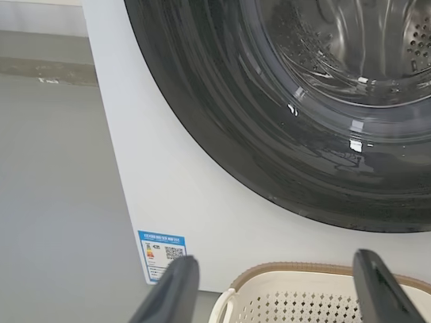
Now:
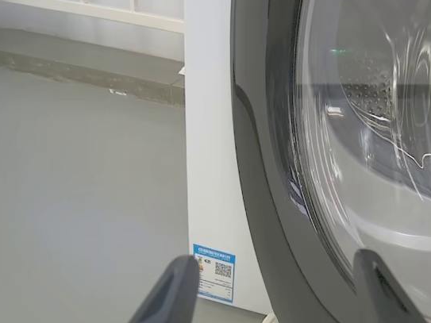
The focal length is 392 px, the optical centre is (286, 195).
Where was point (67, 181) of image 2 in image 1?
[2, 182]
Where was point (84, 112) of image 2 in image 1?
[15, 106]
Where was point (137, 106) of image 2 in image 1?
[73, 94]
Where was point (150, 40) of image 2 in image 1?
[78, 20]
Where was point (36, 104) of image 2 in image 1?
out of view
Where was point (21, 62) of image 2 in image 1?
out of view
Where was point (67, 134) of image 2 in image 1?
out of view
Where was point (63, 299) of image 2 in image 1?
[10, 307]
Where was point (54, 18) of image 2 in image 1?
out of view
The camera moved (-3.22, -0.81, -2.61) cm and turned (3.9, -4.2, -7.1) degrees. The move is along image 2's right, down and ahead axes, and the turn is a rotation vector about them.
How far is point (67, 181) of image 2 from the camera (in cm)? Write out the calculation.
In image 1: (2, 182)
Lens distortion: too large to triangulate
Depth ≈ 83.9 cm
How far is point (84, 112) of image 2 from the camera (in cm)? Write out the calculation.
In image 1: (15, 106)
Lens distortion: too large to triangulate
Depth ≈ 109.6 cm
